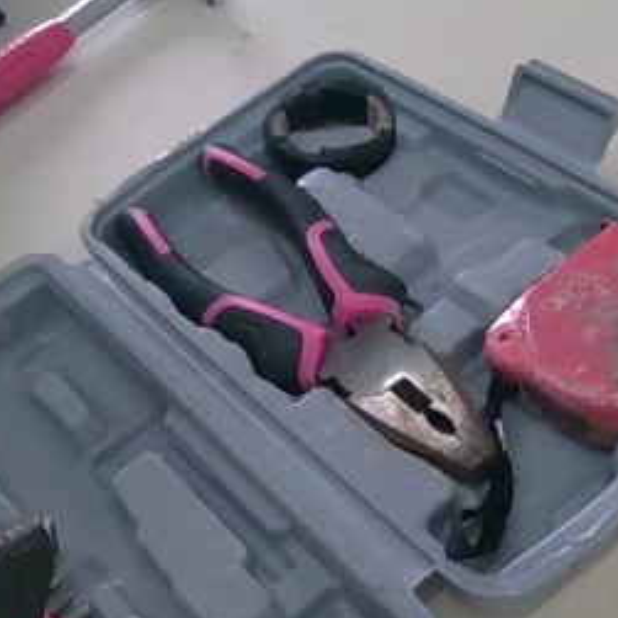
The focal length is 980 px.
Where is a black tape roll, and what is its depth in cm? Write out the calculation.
Location: (338, 99)
Edges: (264, 129), (394, 125)
Size in pixels = √((394 - 264)² + (129 - 125)²) = 130 px
Real size ≈ 4.5 cm
Depth = focal length × real size / size in pixels = 980 × 4.5 / 130 = 33.9 cm
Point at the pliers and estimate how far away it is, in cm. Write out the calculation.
Location: (397, 387)
Edges: (270, 381), (375, 266)
Size in pixels = √((375 - 270)² + (381 - 266)²) = 156 px
Real size ≈ 4.6 cm
Depth = focal length × real size / size in pixels = 980 × 4.6 / 156 = 28.9 cm
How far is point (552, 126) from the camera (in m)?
0.296
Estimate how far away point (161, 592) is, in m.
0.251
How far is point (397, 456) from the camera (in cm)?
25.2
